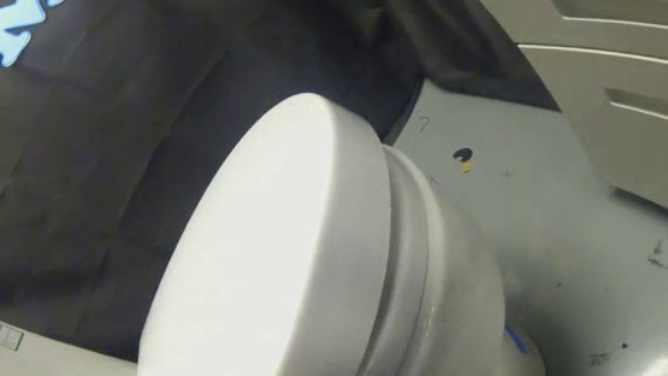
[request] I'd like to know which is nearer the camera: the spot at (x=589, y=272) or the spot at (x=574, y=199).
[reply] spot at (x=589, y=272)
[request] What's nearer the camera in this picture, the spot at (x=54, y=251) or the spot at (x=586, y=309)?
[reply] spot at (x=586, y=309)
[request] Tell me the distance between the camera and the spot at (x=457, y=48). In meters, please. Number only.
[reply] 0.885
[request] Tell me the distance from the viewpoint to the spot at (x=537, y=207). In meters, please. Number only.
[reply] 0.540
[request] From where this photo was taken, how far away is the spot at (x=626, y=109), in meters? Number only.
[reply] 0.258
